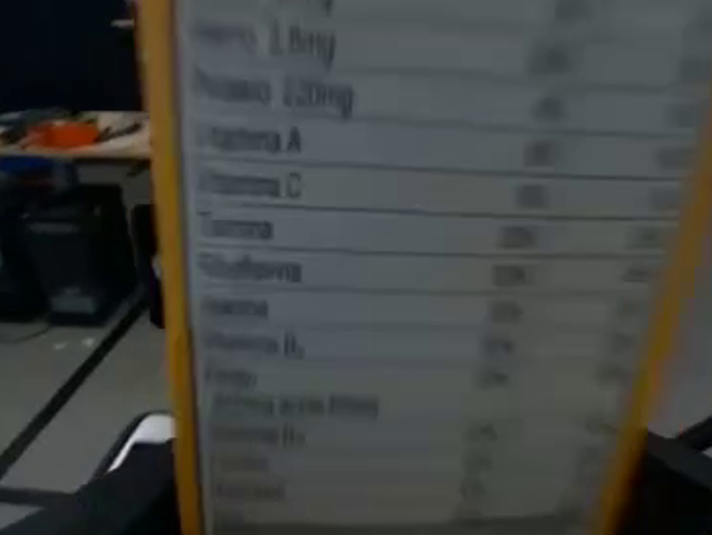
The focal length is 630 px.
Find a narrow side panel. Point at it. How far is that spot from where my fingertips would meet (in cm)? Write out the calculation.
Where the fingertips would meet: pixel (429, 452), depth ≈ 11.0 cm
Narrow side panel: pixel (407, 337), depth ≈ 6.8 cm
Ahead = object depth - fingertip depth = 6.8 - 11.0 = -4.2 cm
Right of the fingertips ≈ -0.6 cm
Down from the fingertips ≈ -2.0 cm
Distance = √(ahead² + right² + down²) = √((-4.2)² + (-0.6)² + (-2.0)²) = 4.7 cm
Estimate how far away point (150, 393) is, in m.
2.342
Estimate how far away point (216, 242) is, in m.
0.062
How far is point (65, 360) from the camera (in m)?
2.514
